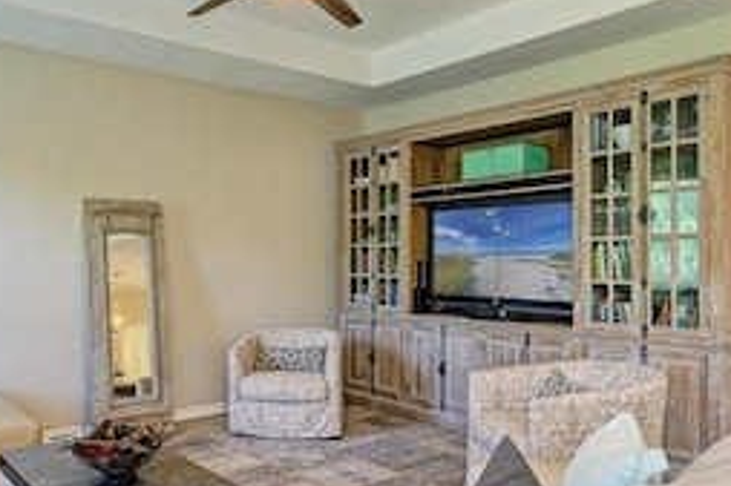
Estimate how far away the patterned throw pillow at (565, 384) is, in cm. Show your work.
Edges: (533, 394), (591, 387)
Actual size ≈ 28.9 cm
Size in the image = √((591 − 533)² + (394 − 387)²) = 58 px
Focal length ≈ 680 px
Depth = focal length × actual size / size in the image = 680 × 28.9 / 58 = 338.8 cm
